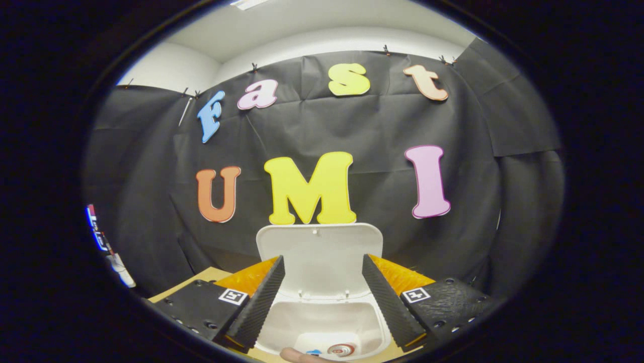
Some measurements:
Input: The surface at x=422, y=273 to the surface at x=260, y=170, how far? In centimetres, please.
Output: 89.3 cm
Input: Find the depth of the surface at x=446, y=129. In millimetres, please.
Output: 478 mm
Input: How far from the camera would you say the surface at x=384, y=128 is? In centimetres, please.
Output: 56.3 cm
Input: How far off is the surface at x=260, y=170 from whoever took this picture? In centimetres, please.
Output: 63.3 cm
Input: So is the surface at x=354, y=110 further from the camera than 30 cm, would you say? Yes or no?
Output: Yes
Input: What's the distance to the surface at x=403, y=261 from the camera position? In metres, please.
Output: 0.538 m
